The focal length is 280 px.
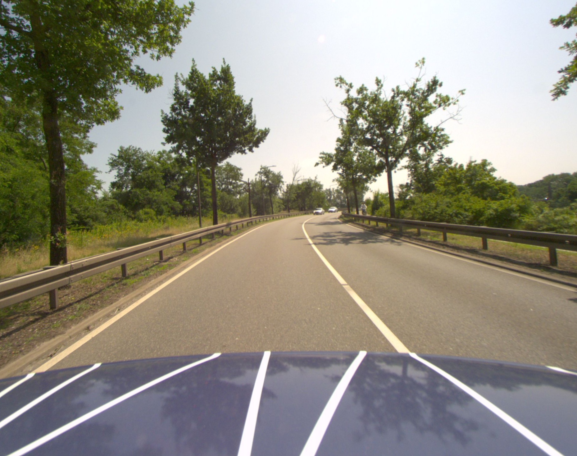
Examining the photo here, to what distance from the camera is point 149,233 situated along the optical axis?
17.6m

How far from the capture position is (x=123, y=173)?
1293 inches

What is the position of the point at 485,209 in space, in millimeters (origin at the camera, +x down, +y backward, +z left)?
(-942, -14218, -9330)

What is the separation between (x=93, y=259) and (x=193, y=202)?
31581 mm

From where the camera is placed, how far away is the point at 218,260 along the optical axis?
9114 mm

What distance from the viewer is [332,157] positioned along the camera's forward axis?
29600mm

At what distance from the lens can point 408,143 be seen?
16.1 m

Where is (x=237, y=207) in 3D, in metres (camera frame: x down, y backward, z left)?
(-4.23, -55.54, 10.40)

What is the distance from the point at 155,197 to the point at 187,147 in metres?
18.6

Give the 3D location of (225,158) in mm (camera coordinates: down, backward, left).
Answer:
(-4352, -17202, 3992)

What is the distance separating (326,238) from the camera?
14.7 meters

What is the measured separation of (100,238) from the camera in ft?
51.9

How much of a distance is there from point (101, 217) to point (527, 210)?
26.8m

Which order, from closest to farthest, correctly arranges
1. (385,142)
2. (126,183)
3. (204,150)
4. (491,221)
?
1. (491,221)
2. (385,142)
3. (204,150)
4. (126,183)

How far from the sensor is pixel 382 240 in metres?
13.5

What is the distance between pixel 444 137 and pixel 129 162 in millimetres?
31987

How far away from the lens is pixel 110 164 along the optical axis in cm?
3089

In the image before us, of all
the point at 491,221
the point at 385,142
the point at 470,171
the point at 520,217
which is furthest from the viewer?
the point at 470,171

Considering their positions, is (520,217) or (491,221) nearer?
(520,217)

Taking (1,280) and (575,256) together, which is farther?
(1,280)

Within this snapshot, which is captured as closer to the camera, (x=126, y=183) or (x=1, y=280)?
(x=1, y=280)

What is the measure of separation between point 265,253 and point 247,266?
89.8 inches

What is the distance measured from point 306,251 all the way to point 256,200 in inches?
1778
